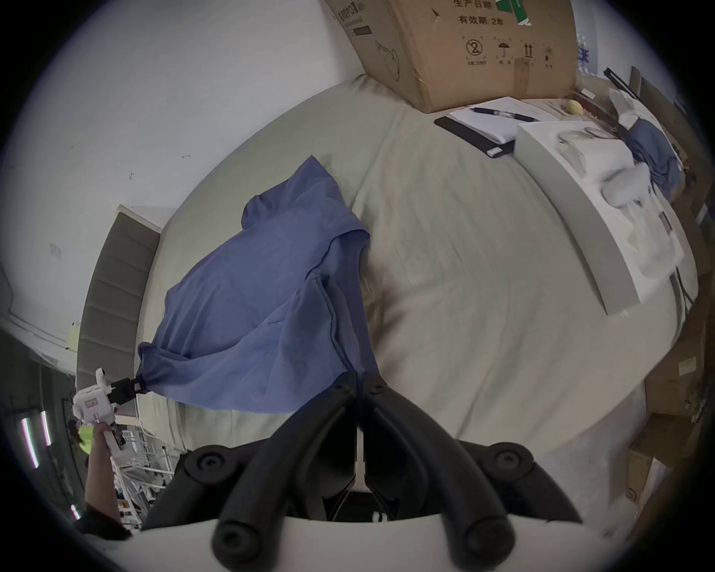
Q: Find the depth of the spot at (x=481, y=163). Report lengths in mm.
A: 252
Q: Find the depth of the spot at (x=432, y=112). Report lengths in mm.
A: 340
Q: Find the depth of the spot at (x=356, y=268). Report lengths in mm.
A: 258
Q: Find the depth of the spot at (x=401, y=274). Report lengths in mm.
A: 249
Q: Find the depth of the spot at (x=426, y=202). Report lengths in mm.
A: 267
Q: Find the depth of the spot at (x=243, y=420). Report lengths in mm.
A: 267
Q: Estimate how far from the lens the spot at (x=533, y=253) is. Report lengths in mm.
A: 191
